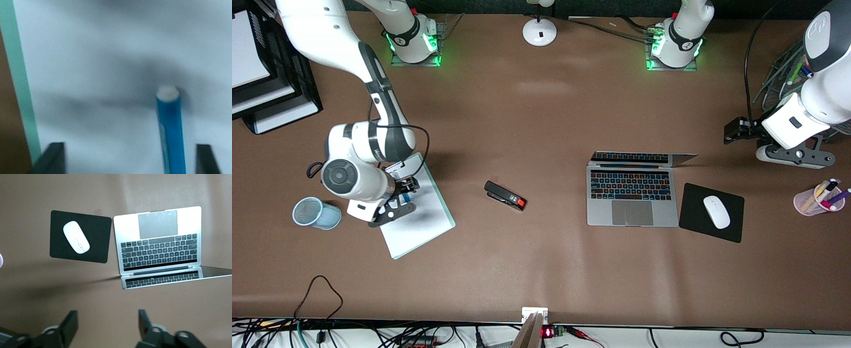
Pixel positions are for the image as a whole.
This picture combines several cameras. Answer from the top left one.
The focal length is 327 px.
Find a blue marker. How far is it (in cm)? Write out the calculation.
Location: (171, 162)
Edges: (163, 164), (185, 162)
Size in the image = √((185 − 163)² + (164 − 162)²) = 22 px
Actual size ≈ 1.6 cm
Distance = focal length × actual size / size in the image = 327 × 1.6 / 22 = 23.8 cm
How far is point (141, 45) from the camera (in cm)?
21.9
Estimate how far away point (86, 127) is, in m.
0.24
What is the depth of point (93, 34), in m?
0.22
